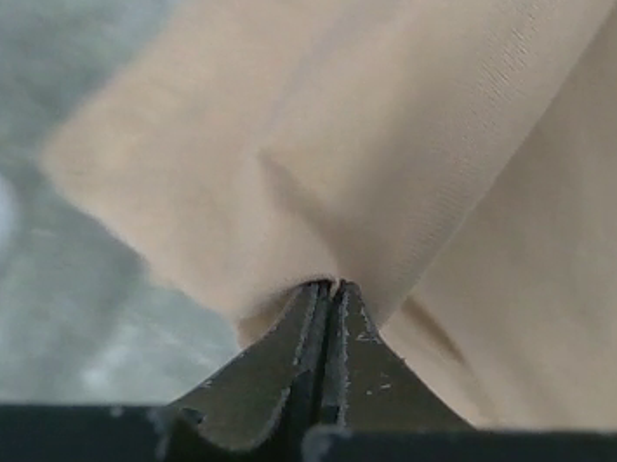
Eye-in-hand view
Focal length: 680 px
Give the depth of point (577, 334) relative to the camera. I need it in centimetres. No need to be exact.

22 cm

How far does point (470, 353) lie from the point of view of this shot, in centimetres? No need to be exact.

23 cm

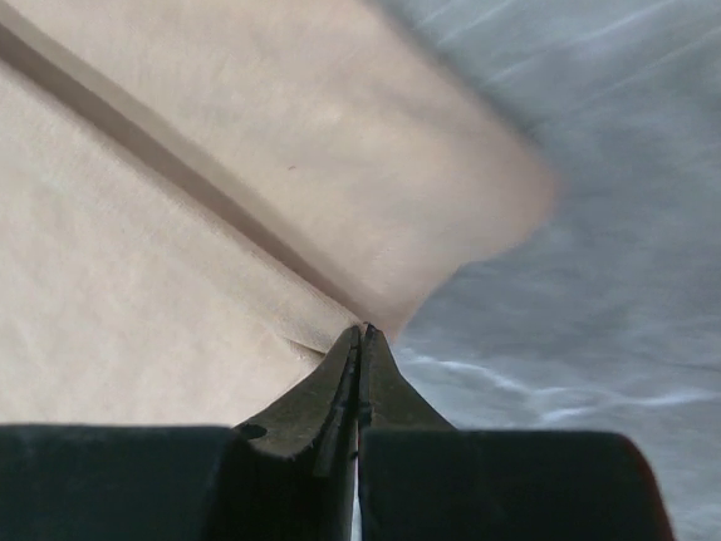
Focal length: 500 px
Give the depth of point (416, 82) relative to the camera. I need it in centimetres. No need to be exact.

13 cm

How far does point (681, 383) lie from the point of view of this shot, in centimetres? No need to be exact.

18 cm

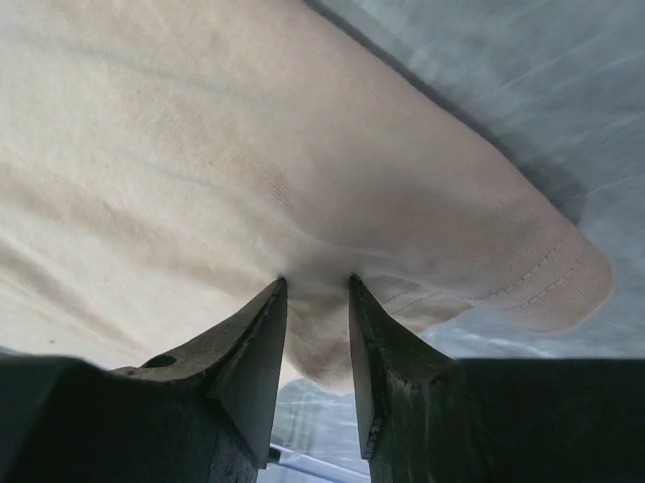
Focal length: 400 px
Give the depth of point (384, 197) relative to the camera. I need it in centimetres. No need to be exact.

11 cm

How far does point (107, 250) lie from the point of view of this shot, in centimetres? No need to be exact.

17 cm

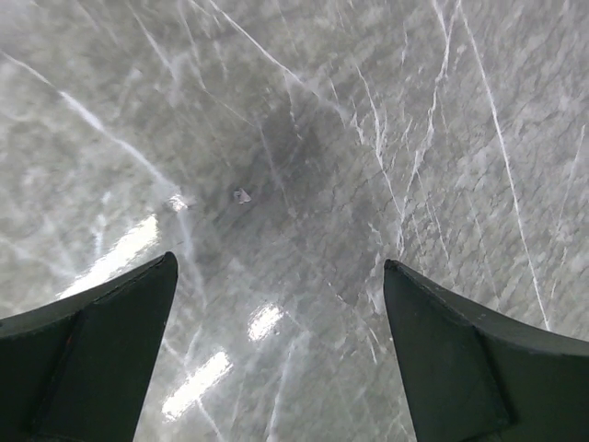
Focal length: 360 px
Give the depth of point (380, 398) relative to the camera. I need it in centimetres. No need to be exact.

28 cm

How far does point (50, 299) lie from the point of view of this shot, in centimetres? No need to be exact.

23 cm

